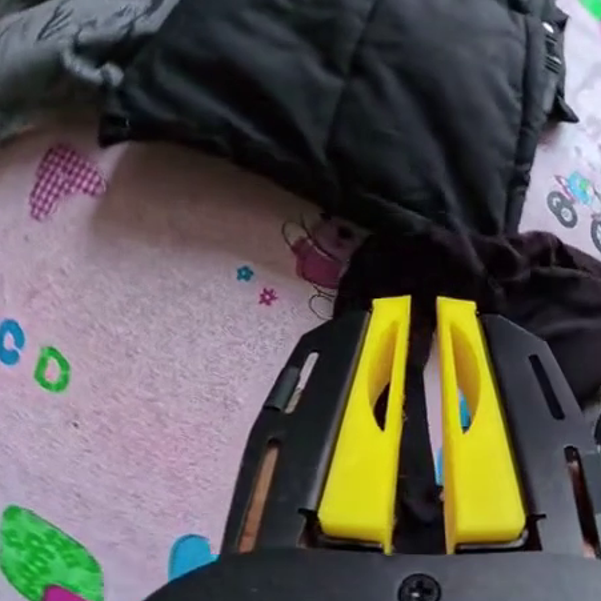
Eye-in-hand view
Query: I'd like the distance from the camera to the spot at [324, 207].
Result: From the viewpoint of this photo, the spot at [324, 207] is 15.0 inches away.
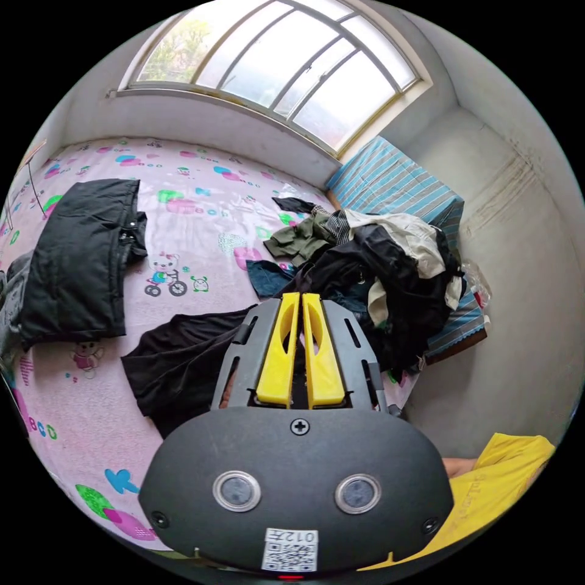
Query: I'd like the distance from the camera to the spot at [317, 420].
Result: From the viewpoint of this photo, the spot at [317, 420] is 1.9 inches away.
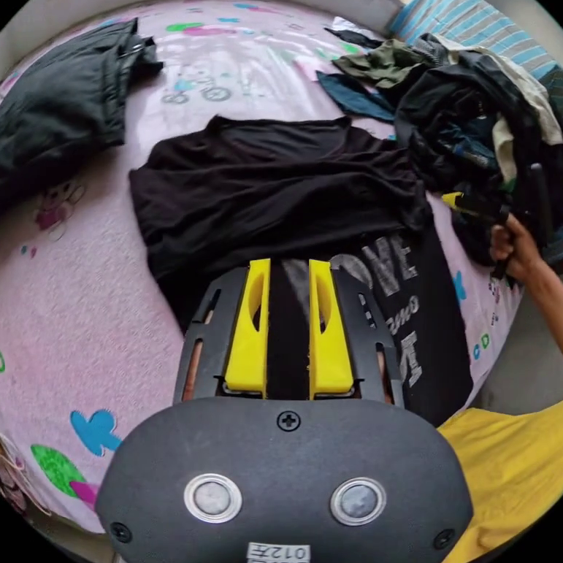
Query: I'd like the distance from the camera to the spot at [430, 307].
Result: From the viewpoint of this photo, the spot at [430, 307] is 13.7 inches away.
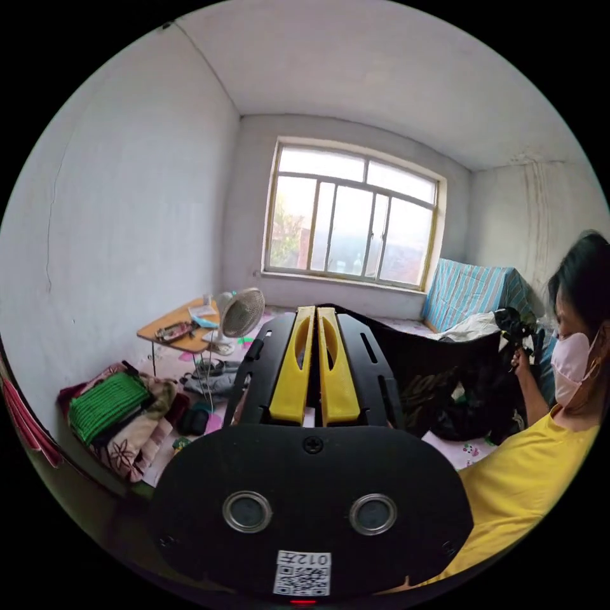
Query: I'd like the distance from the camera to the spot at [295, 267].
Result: From the viewpoint of this photo, the spot at [295, 267] is 107.8 inches away.
